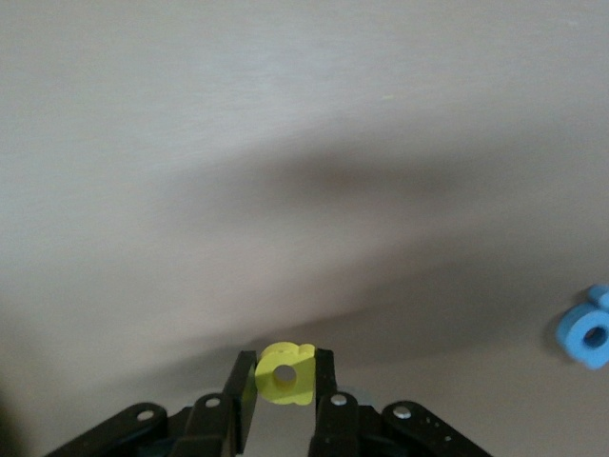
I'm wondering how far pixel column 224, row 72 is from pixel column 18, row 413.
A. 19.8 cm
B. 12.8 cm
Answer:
A
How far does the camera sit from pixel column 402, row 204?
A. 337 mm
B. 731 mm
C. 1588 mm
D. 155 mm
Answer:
D
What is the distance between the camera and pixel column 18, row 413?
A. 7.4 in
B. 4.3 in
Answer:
A
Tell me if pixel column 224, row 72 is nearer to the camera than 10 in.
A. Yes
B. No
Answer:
A
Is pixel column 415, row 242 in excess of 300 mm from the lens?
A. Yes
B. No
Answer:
B
